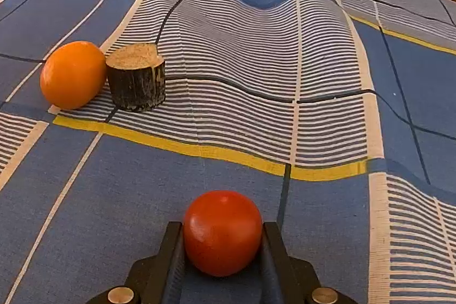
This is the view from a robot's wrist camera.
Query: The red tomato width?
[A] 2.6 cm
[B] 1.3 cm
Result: A
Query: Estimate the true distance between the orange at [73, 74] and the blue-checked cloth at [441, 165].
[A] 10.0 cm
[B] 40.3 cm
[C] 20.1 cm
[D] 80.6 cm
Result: C
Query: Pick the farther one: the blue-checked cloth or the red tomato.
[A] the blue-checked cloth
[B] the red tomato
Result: A
